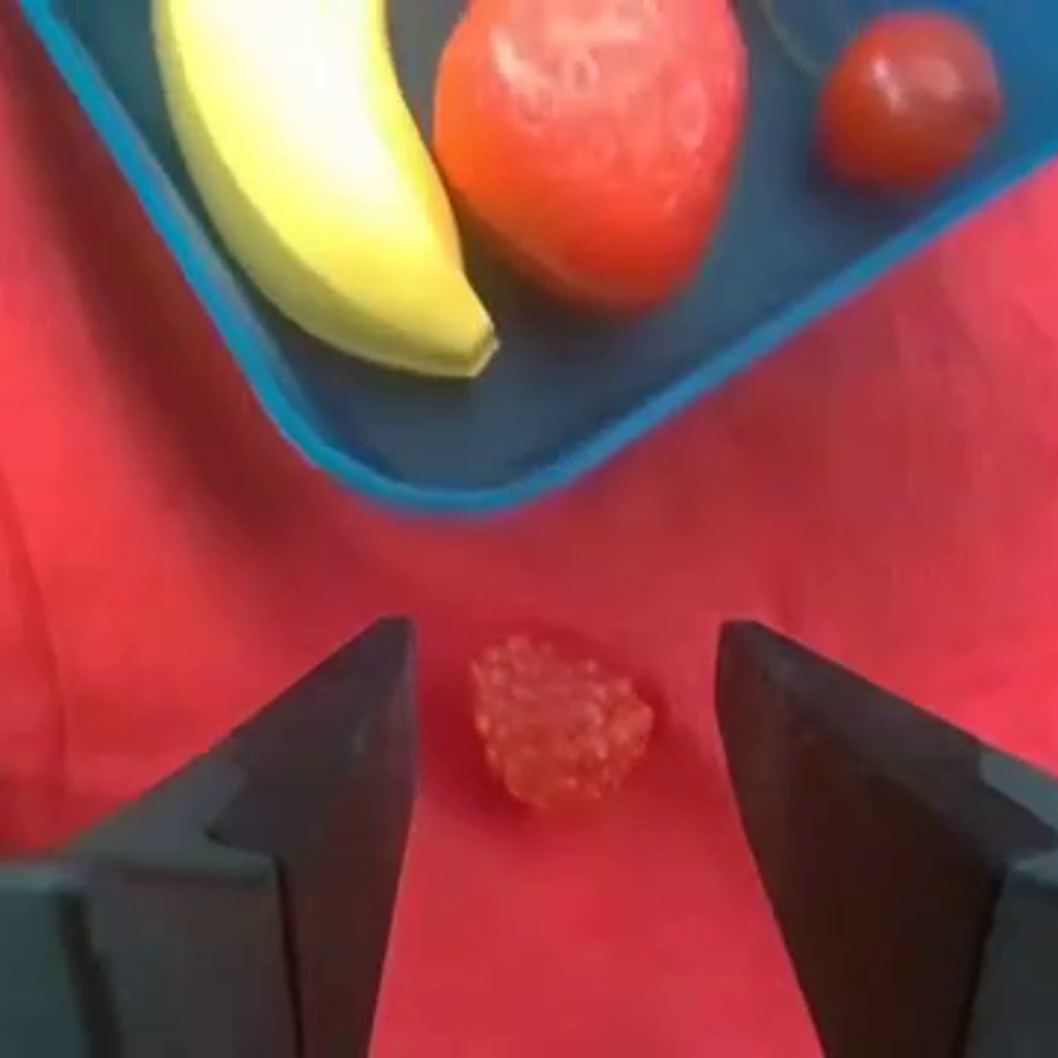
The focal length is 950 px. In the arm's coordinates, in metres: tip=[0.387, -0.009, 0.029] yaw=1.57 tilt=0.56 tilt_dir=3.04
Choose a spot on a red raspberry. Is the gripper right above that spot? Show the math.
Red raspberry: at (559, 721)
Spot straight below the gripper: (520, 692)
Offset right in the image: about 0.005 m
Offset up in the image: about -0.004 m
Image right, in the arm's axes = (cos(yaw), sin(yaw)) = (cos(1.57), sin(1.57)) = (0.001, 1.000)
Image up, in the arm's axes = (-sin(yaw), cos(yaw)) = (-1.000, 0.001)
Move = offset right * image right + offset up * image up = 0.005 * (0.001, 1.000) + (-0.004) * (-1.000, 0.001) = (0.004, 0.005) m
New position = tip + move = (0.387, -0.009) + (0.004, 0.005) = (0.391, -0.004) m
Length of the move = sqrt(0.004^2 + 0.005^2) = 0.006 m
Lined up (within 0.02 m)? 0.006 < 0.02, so yes
